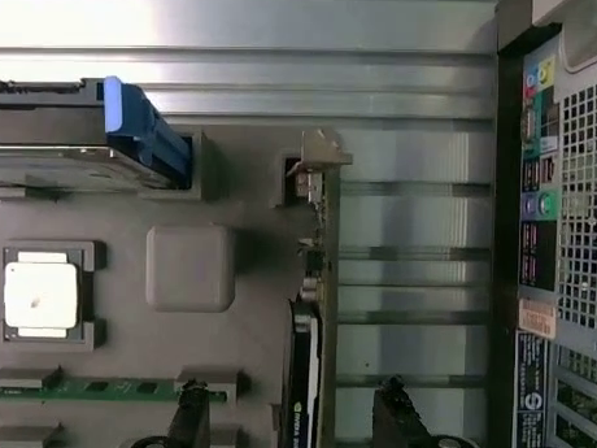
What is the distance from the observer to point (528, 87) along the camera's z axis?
297 mm

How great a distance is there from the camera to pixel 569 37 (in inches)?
10.39

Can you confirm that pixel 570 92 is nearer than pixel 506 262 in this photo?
Yes

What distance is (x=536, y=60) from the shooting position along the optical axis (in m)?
0.291

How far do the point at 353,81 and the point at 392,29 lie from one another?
0.039m

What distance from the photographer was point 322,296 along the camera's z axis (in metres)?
0.236

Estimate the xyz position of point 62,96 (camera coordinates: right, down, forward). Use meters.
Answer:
(-0.074, -0.040, 0.157)

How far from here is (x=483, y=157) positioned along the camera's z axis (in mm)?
320

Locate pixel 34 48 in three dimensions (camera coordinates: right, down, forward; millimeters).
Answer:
(-163, -108, 309)

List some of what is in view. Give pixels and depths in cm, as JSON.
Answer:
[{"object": "green memory stick", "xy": [96, 386], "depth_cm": 28.9}, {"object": "gpu", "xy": [300, 410], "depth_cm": 23.4}]

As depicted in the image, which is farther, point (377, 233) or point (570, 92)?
point (377, 233)

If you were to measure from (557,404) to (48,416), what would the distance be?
30.2 cm

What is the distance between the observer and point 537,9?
263mm

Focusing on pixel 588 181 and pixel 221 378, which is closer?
pixel 588 181

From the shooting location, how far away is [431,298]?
0.320 metres

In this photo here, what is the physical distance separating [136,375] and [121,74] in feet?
0.607

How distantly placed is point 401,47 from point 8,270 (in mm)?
269

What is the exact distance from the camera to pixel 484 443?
12.47 inches
